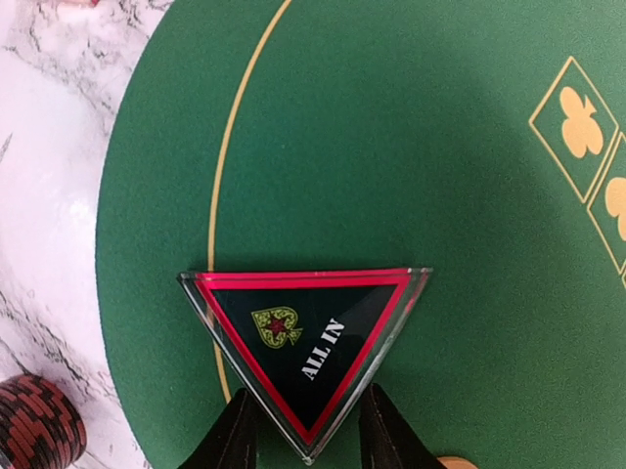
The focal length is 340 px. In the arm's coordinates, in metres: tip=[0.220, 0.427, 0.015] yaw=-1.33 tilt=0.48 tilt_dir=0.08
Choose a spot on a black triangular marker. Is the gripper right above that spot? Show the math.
Black triangular marker: pixel (305, 336)
Where the gripper would land: (308, 402)
Gap right in the image ~ -0.002 m
Gap up in the image ~ 0.023 m
Image right, in the arm's axes = (cos(yaw), sin(yaw)) = (cos(-1.33), sin(-1.33)) = (0.238, -0.971)
Image up, in the arm's axes = (-sin(yaw), cos(yaw)) = (0.971, 0.238)
Move = gap right * image right + gap up * image up = -0.002 * (0.238, -0.971) + 0.023 * (0.971, 0.238) = (0.022, 0.007) m
New position = tip + move = (0.220, 0.427) + (0.022, 0.007) = (0.242, 0.434) m
Length of the move = sqrt(0.022**2 + 0.007**2) = 0.023 m
Lined up (within 0.02 m)? 0.023 >= 0.02, so no
